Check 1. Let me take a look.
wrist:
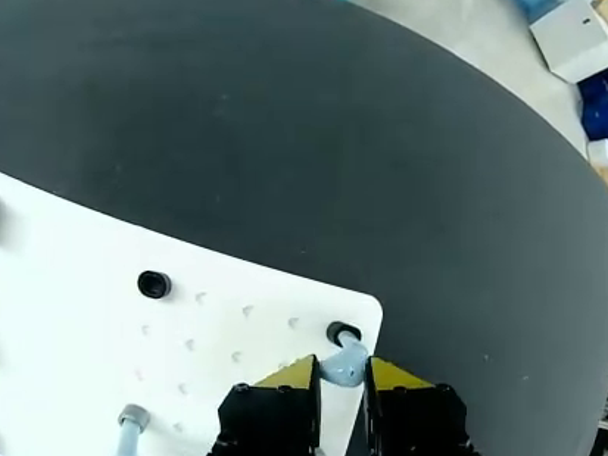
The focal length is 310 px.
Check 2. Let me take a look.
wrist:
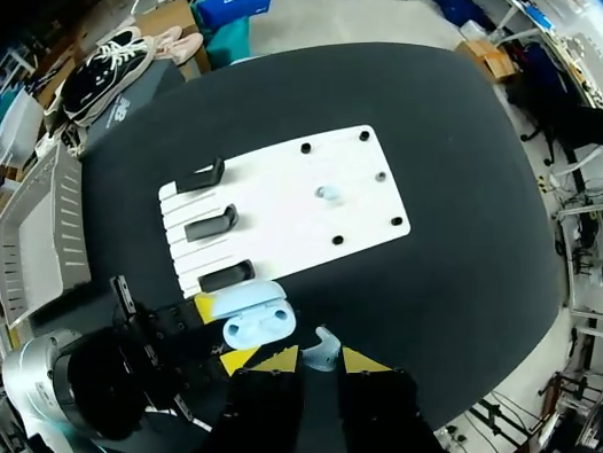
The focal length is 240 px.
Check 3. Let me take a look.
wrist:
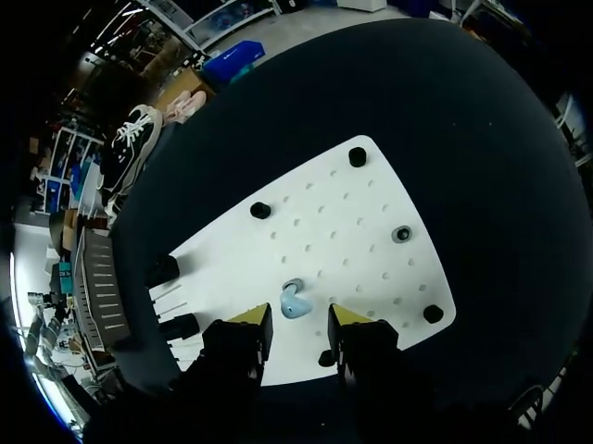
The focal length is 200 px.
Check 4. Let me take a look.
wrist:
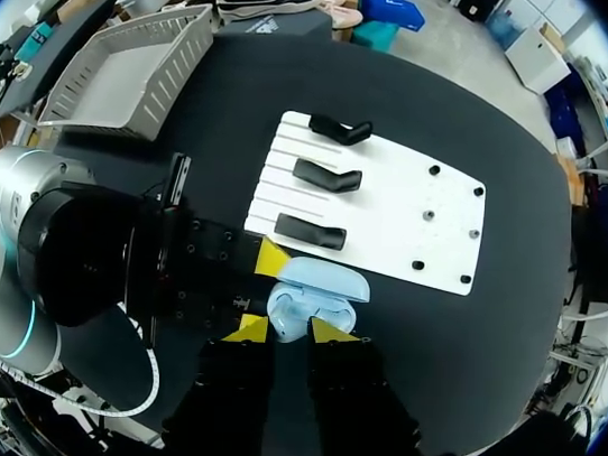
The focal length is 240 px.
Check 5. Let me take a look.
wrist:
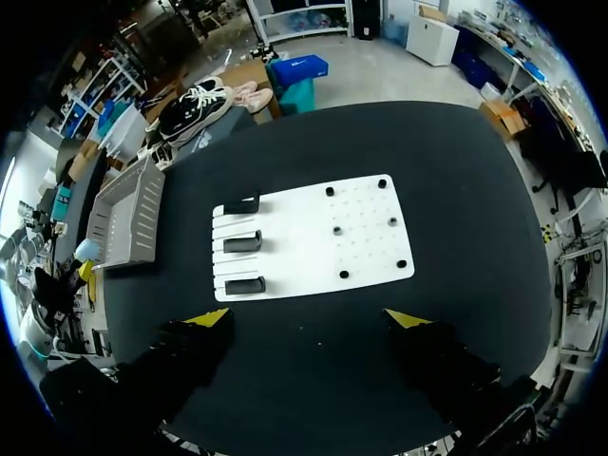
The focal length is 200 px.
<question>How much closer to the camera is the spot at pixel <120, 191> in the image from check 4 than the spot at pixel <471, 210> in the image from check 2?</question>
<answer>1.8 in</answer>
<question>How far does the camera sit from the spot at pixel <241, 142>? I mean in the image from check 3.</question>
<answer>6.8 in</answer>
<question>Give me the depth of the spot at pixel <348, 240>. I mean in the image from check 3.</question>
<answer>5.1 in</answer>
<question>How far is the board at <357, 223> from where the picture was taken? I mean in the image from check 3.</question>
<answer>5.0 in</answer>
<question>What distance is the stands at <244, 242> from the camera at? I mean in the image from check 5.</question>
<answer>10.7 in</answer>
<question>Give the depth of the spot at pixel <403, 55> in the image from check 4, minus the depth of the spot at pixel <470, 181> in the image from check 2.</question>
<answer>32.4 in</answer>
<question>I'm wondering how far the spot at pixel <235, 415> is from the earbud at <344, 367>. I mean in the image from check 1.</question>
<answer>1.5 in</answer>
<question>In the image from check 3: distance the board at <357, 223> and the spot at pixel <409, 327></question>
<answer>3.3 in</answer>
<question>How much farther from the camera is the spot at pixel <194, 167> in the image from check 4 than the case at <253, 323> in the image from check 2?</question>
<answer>4.8 in</answer>
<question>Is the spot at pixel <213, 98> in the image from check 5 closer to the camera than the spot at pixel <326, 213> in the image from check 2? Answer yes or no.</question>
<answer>No</answer>
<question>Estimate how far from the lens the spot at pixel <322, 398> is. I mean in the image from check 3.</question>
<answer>5.0 in</answer>
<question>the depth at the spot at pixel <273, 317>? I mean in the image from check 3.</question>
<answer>5.5 in</answer>
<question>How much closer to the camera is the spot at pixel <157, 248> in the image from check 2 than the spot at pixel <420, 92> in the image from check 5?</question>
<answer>36.8 in</answer>
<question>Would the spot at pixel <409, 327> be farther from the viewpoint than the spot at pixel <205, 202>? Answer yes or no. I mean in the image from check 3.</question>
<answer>No</answer>
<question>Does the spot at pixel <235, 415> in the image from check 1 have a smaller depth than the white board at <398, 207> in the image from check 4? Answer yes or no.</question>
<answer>Yes</answer>
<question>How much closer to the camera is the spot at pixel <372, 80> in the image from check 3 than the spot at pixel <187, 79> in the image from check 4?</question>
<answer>5.7 in</answer>
